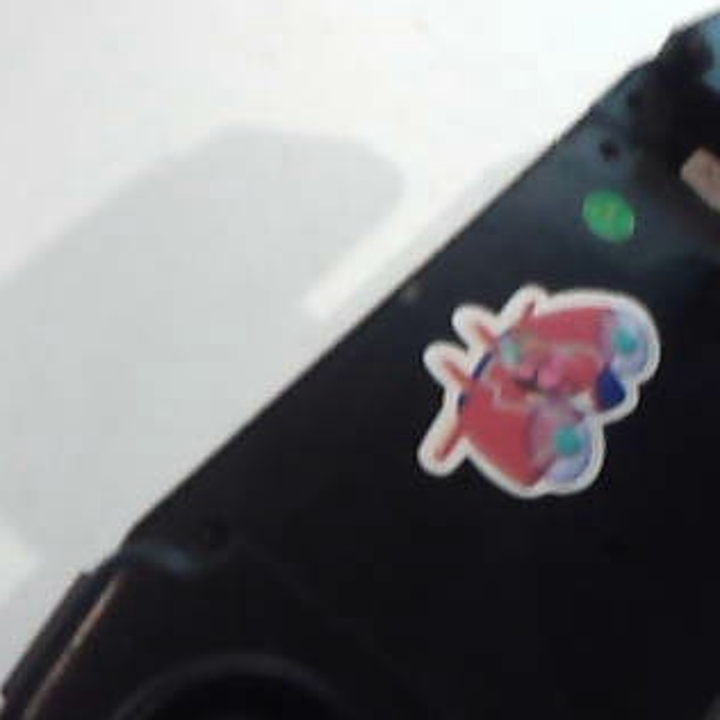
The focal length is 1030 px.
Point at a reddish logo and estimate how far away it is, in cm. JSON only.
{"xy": [547, 367], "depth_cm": 17.2}
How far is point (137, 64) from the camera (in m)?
0.202
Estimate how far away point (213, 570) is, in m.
0.133
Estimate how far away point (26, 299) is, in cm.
17.6
